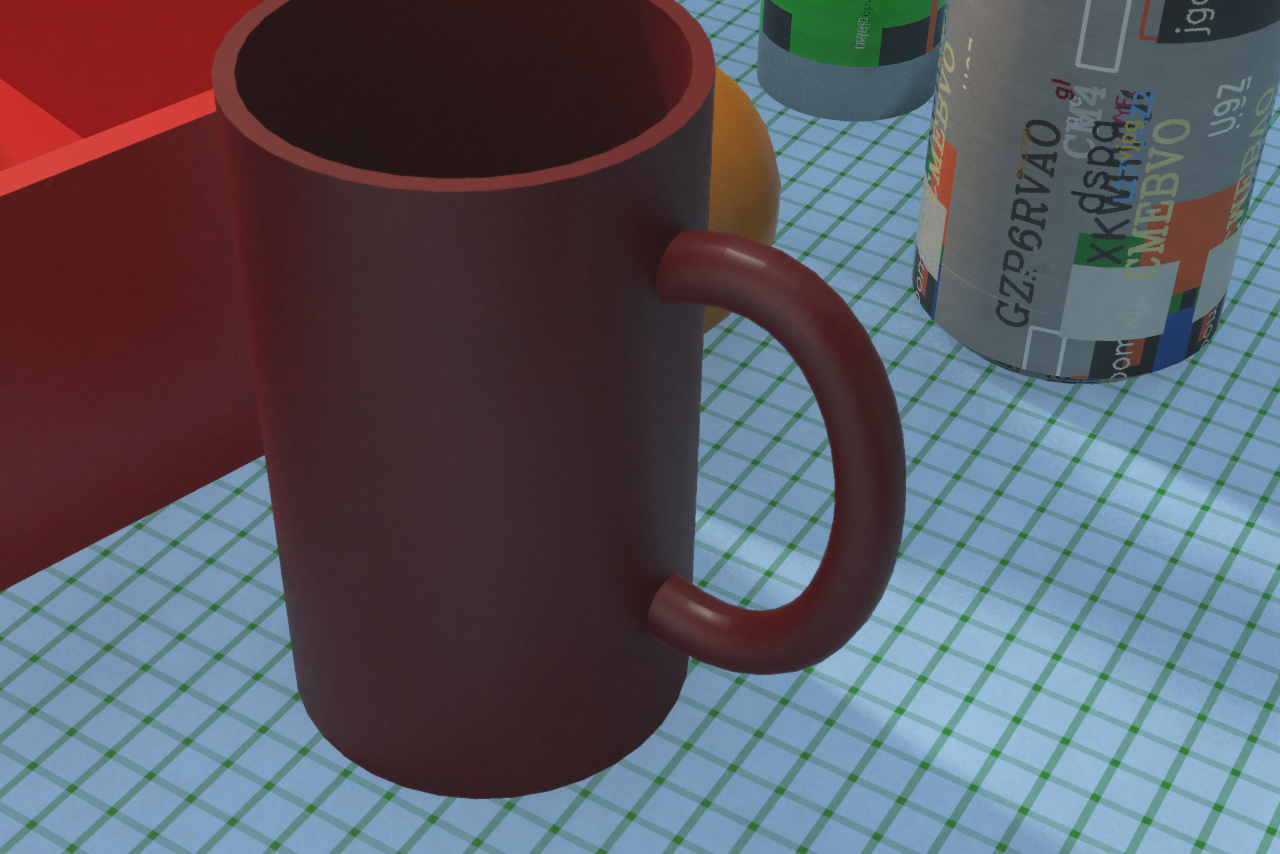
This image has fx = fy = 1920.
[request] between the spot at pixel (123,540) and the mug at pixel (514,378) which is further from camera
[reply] spot at pixel (123,540)
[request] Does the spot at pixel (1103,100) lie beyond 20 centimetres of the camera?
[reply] Yes.
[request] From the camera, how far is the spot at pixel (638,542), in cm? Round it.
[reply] 28
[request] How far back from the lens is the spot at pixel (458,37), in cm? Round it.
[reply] 29
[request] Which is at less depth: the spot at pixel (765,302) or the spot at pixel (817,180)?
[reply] spot at pixel (765,302)
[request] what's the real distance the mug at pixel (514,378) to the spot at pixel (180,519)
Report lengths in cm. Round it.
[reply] 12
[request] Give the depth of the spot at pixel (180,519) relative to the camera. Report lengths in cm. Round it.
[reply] 35
